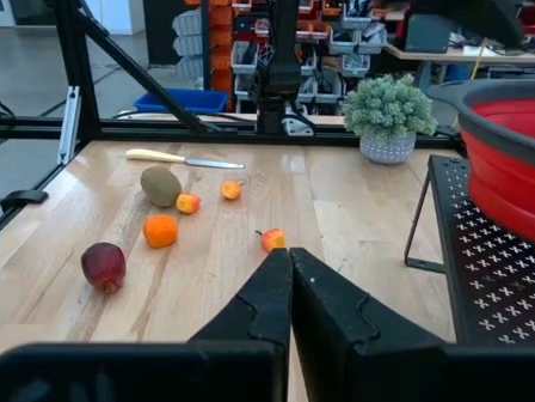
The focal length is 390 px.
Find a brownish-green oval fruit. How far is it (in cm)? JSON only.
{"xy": [160, 184], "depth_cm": 54.4}
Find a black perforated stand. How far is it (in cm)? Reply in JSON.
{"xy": [532, 298], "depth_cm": 22.1}
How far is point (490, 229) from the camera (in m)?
0.281
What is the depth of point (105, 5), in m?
4.947
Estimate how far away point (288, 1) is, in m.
0.617
